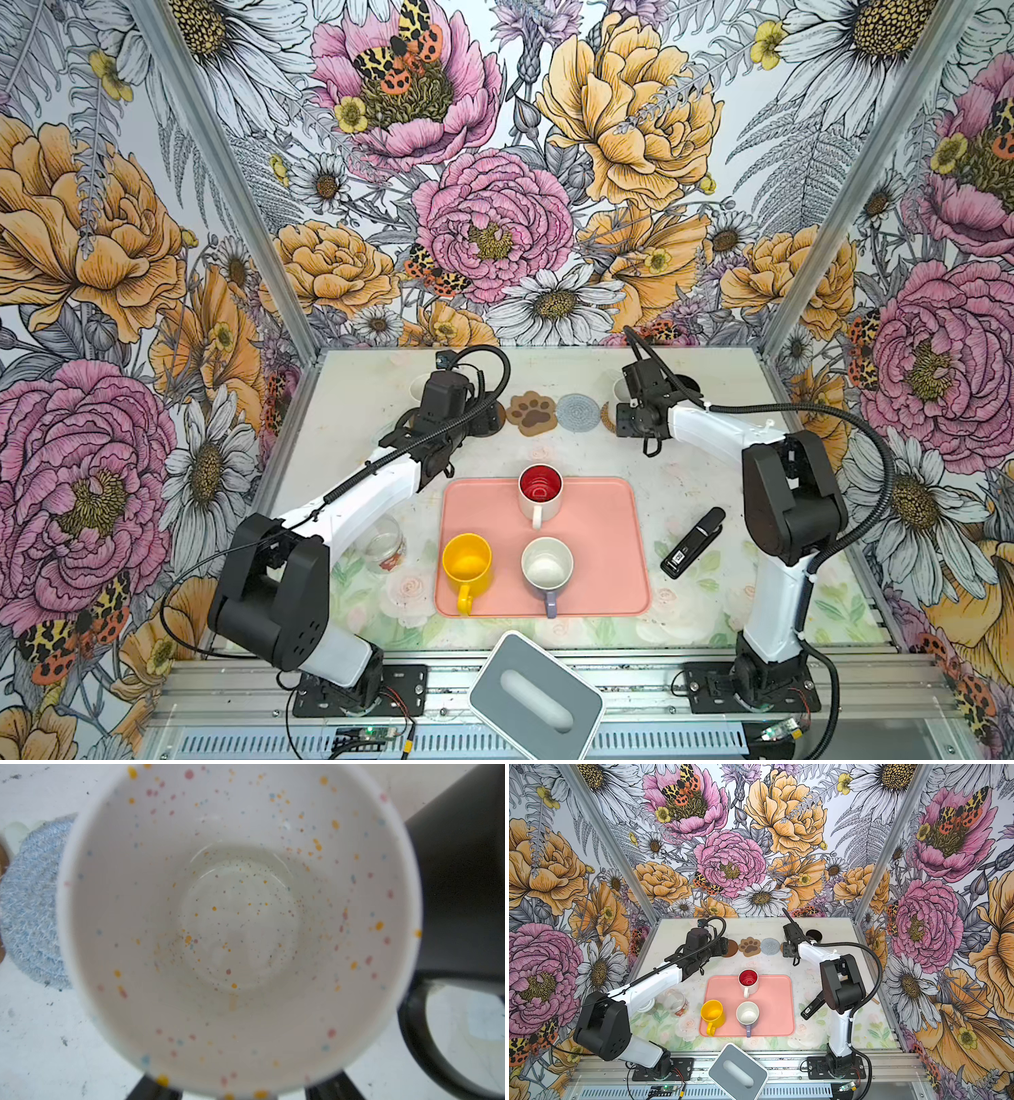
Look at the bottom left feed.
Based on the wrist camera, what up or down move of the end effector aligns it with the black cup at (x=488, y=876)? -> In the wrist camera image, the vertical offset of the black cup at (x=488, y=876) from the gripper's pointing line is 2.7 inches up.
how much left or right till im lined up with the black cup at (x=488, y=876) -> The left-right offset of the black cup at (x=488, y=876) with respect to the end effector is 2.5 inches to the right.
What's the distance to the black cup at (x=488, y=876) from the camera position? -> The depth of the black cup at (x=488, y=876) is 2.3 inches.
